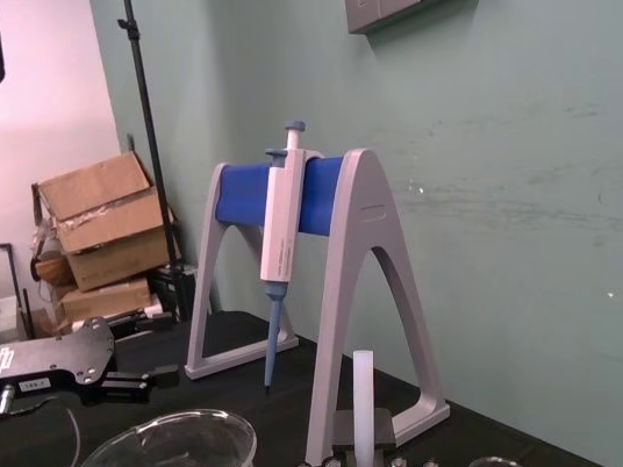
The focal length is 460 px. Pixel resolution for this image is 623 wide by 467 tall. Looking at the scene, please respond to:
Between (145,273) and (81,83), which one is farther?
(81,83)

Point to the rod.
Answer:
(363, 421)

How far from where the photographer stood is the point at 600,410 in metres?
0.599

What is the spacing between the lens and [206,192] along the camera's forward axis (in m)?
1.582

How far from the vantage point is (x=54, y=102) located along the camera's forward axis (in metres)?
2.289

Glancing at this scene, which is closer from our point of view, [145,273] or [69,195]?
[69,195]

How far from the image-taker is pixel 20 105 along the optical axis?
2224mm

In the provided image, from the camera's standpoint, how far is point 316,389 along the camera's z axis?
373 mm

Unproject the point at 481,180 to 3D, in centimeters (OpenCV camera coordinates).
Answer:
(26.2, -8.1, 69.7)

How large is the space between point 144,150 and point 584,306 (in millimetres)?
1929

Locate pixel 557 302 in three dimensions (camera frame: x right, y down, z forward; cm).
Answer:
(34.8, 9.8, 62.5)

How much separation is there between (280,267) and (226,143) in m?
1.056

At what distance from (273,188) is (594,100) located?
42.4 centimetres

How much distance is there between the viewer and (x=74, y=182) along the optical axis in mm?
1683

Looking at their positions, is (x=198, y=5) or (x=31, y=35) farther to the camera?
(x=31, y=35)

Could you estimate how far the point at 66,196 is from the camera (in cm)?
166.6

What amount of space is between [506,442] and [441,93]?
1.754 feet

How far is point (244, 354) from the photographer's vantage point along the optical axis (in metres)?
0.629
